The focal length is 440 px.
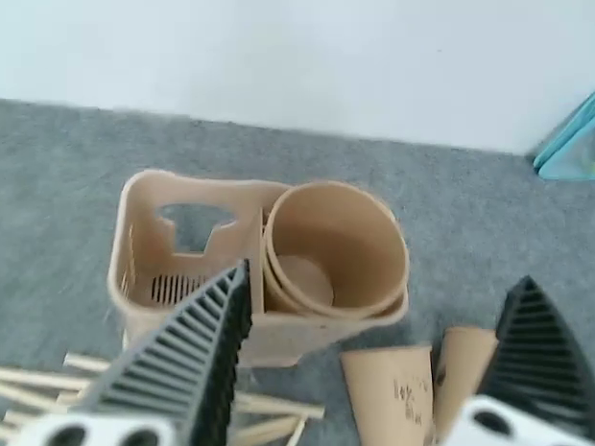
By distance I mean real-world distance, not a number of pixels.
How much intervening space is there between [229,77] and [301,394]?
27.8 centimetres

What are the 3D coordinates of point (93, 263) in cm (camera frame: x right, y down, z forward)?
(-15.2, 3.0, 32.5)

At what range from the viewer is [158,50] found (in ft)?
1.20

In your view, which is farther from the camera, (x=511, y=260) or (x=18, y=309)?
(x=511, y=260)

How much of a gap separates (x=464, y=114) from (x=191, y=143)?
292 millimetres

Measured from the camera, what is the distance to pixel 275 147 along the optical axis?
0.42m

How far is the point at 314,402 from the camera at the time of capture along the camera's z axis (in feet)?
1.07

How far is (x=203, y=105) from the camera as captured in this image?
418mm

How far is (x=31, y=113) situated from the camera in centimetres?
35.5

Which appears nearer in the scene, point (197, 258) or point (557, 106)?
point (197, 258)

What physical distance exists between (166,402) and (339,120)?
1.335 ft

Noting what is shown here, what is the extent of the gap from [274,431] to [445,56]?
351 millimetres

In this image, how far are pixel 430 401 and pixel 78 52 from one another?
38.1cm

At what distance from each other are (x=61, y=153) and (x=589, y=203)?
1.811 feet

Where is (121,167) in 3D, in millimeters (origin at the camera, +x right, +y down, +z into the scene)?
(-146, -46, 359)

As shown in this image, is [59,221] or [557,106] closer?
[59,221]

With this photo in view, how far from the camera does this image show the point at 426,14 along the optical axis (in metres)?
0.37

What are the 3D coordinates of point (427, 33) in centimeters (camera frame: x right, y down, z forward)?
(11.3, -16.6, 38.2)

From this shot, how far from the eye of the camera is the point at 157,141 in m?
0.38

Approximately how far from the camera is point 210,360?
9.3 cm

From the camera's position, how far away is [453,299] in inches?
15.88
